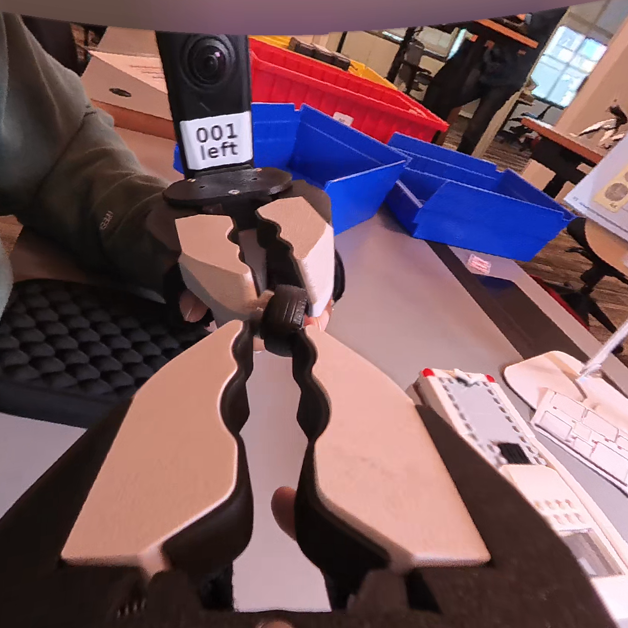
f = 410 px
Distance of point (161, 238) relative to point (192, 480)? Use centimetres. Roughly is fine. 14
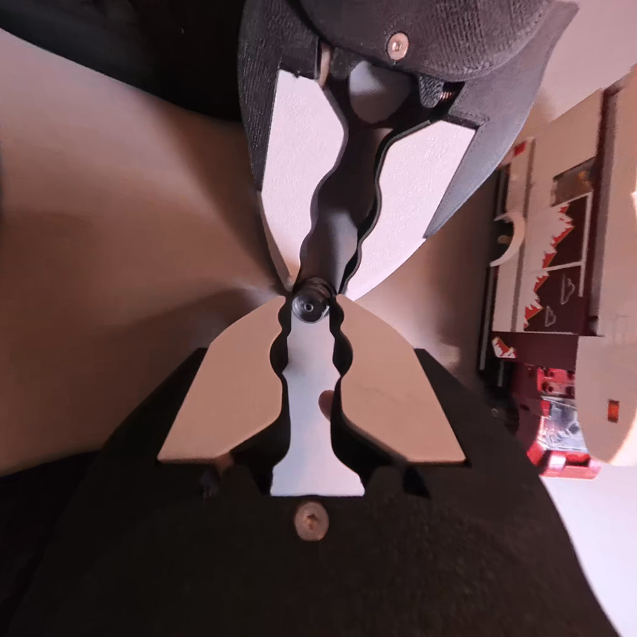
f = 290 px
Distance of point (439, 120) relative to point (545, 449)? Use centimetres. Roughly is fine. 16
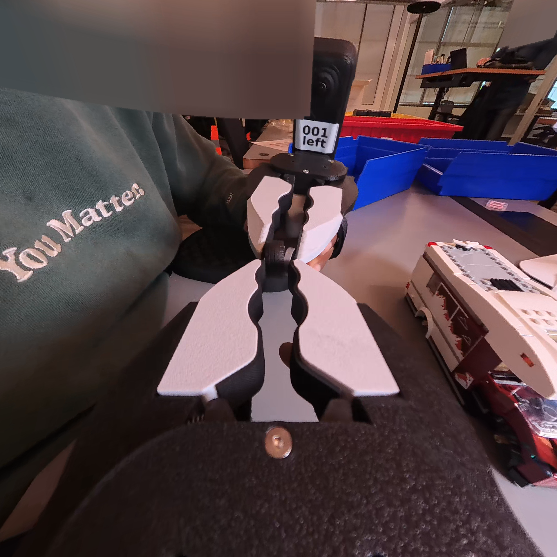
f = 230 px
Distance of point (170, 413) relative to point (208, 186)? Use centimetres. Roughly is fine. 38
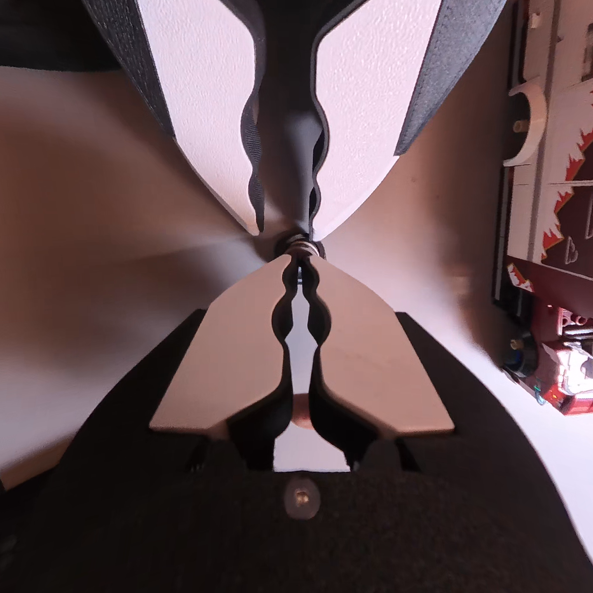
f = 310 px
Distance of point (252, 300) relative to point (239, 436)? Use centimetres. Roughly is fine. 4
